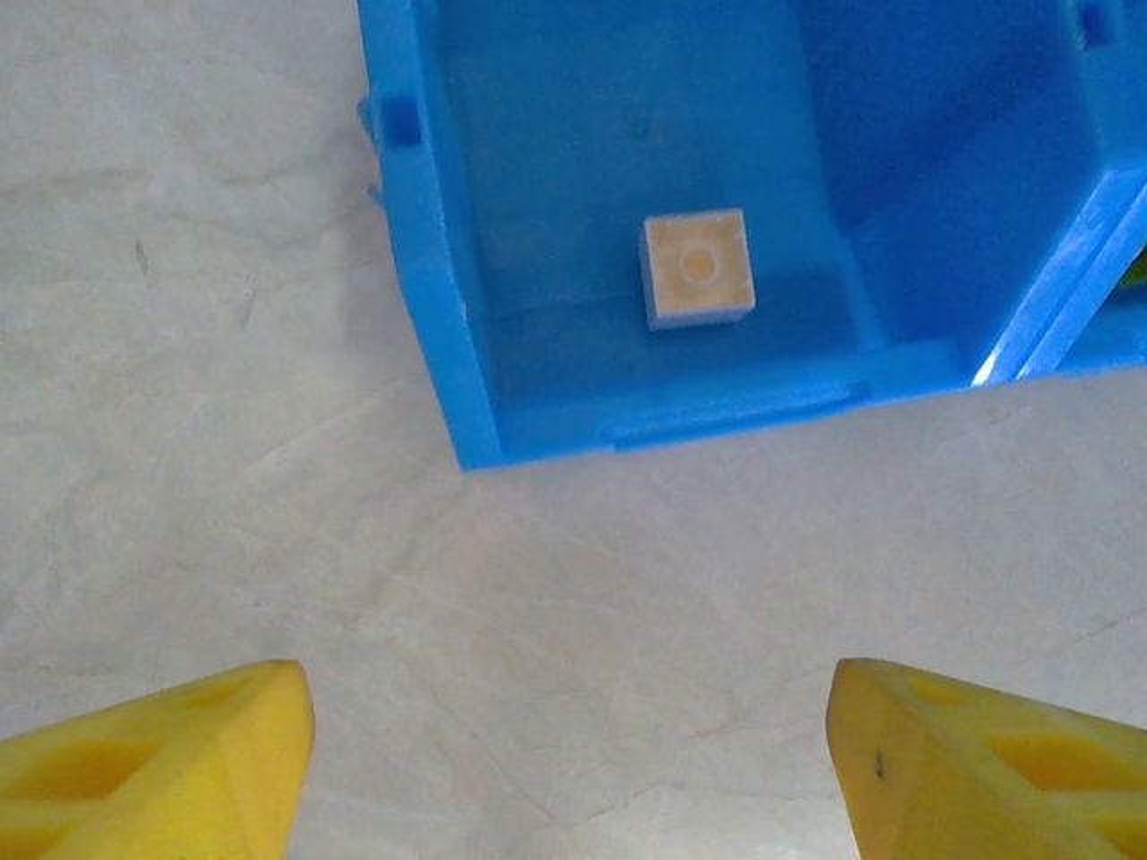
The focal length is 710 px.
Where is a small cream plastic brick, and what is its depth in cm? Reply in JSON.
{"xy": [694, 255], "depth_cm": 22.4}
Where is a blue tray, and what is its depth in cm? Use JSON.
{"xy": [934, 162], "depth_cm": 18.9}
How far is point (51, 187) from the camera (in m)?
0.244
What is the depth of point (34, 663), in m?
0.229
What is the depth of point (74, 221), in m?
0.243
